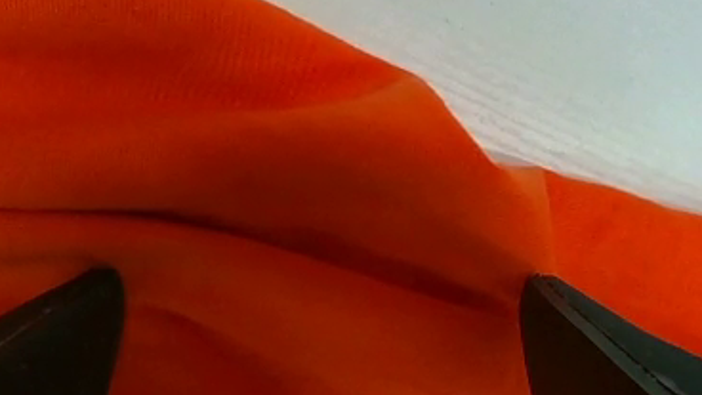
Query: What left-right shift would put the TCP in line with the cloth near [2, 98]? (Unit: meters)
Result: 0.056 m to the left.
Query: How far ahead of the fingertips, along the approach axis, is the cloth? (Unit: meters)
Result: Approximately 0.017 m.
